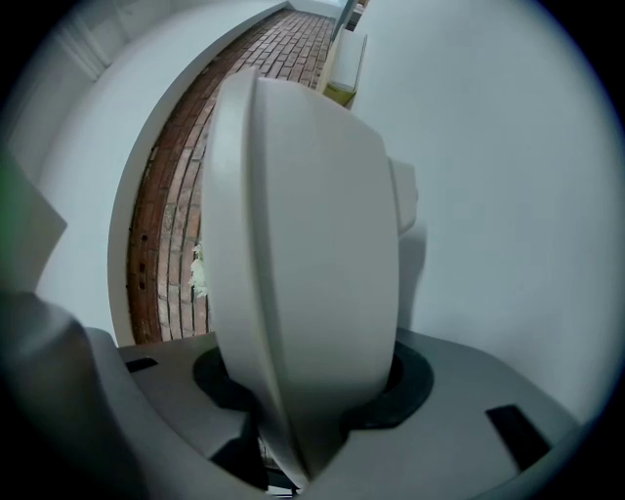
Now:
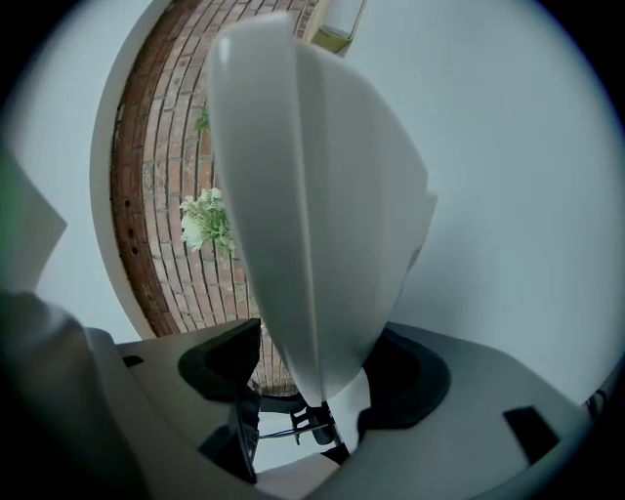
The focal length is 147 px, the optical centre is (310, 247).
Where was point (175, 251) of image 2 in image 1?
[181, 295]
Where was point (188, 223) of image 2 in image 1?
[198, 266]
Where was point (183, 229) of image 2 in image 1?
[192, 273]
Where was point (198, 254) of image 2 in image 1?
[204, 302]
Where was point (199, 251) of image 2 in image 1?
[206, 298]
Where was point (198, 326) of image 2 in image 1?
hidden
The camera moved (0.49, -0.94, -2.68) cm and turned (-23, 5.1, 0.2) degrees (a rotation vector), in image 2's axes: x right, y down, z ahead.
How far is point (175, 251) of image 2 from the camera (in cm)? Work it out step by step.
In image 1: (181, 295)
Lens distortion: too large to triangulate
Depth ≈ 45.6 cm
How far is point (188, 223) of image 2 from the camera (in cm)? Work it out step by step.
In image 1: (198, 266)
Lens distortion: too large to triangulate
Depth ≈ 29.0 cm
